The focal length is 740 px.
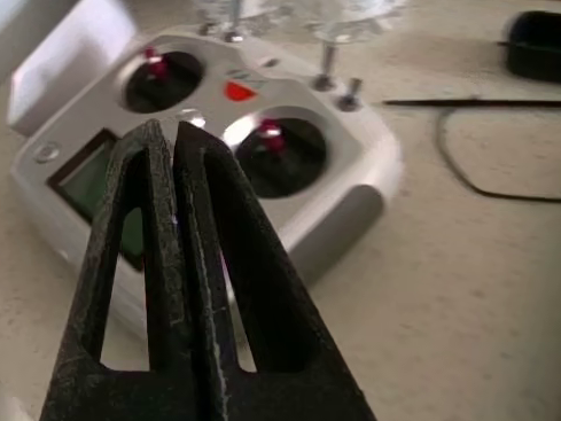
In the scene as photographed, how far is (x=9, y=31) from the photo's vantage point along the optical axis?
501 millimetres

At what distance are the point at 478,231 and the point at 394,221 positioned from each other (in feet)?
0.133

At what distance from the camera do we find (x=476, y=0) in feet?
1.815

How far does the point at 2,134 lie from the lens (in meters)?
0.488

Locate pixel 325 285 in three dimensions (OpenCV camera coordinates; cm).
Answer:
(2.0, 3.7, 39.0)

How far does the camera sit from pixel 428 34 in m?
0.523

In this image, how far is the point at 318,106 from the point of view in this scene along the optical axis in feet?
1.304

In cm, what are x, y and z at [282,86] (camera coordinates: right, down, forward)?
(0.0, -6.8, 41.1)

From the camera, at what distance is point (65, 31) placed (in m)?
0.461

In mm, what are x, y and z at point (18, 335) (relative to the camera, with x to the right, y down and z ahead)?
(-138, 67, 378)

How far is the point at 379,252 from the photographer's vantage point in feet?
1.314

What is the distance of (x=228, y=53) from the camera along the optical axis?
0.437 metres

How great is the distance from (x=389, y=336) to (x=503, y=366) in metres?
0.048

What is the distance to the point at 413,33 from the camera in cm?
52.7

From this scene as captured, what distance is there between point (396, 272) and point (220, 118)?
11.8 cm
